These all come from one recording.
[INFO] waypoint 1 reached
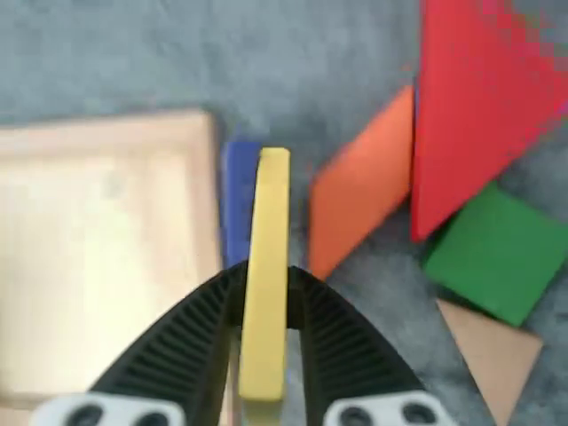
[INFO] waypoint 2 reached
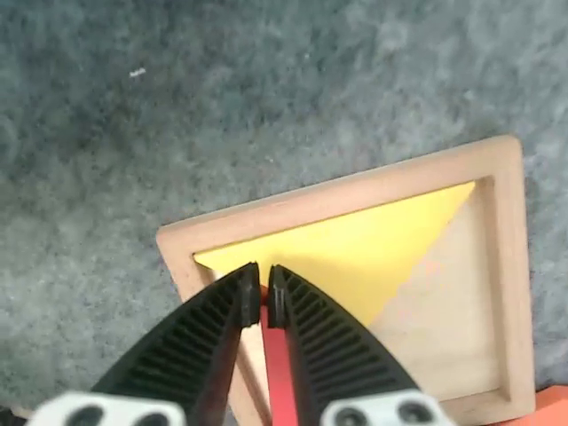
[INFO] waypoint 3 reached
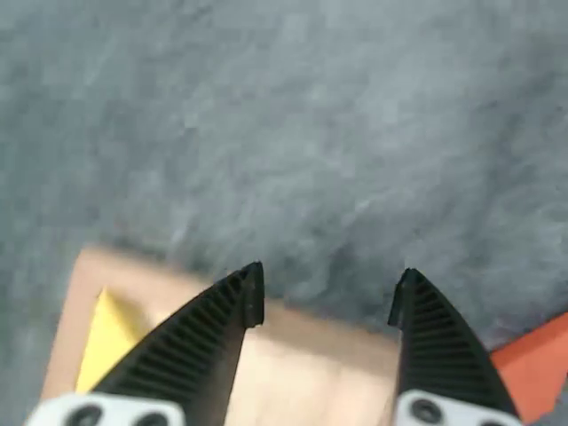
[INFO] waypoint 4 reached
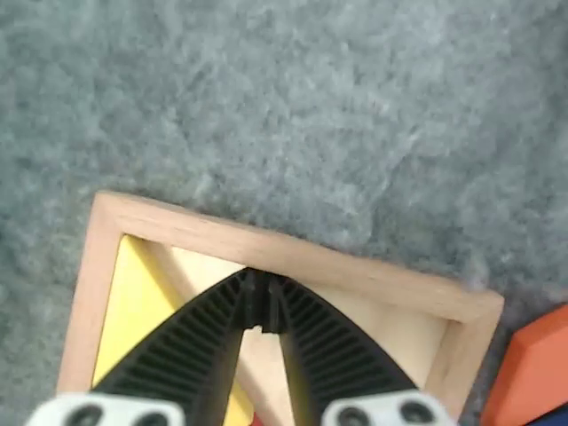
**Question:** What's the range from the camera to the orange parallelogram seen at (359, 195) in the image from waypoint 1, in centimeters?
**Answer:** about 14.1 centimeters

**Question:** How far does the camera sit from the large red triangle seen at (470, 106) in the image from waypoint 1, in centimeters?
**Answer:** about 13.2 centimeters

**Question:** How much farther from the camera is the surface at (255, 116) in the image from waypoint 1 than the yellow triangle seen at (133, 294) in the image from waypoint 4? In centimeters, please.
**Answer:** 2.9 centimeters

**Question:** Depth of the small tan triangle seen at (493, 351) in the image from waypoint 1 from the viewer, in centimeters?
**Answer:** about 13.8 centimeters

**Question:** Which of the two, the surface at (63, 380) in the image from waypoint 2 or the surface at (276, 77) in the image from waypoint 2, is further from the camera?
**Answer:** the surface at (63, 380) in the image from waypoint 2

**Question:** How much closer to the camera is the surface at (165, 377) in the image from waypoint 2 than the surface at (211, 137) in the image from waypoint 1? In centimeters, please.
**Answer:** 7.3 centimeters

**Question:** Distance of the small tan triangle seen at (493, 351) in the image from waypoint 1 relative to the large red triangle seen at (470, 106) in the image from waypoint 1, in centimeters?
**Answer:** about 8.3 centimeters

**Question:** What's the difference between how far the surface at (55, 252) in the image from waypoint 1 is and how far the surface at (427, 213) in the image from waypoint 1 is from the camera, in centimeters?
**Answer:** about 4.0 centimeters

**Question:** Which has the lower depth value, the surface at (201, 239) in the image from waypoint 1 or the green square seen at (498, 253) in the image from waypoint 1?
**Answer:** the green square seen at (498, 253) in the image from waypoint 1

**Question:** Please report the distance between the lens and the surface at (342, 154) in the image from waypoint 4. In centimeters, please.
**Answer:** about 11.9 centimeters

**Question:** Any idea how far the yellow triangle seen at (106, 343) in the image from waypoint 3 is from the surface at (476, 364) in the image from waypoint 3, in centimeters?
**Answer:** about 10.8 centimeters

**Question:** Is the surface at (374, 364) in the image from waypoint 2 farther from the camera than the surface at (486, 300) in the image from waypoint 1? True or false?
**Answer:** false

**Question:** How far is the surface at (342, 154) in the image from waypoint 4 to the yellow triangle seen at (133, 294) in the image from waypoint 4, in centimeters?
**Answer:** about 7.7 centimeters

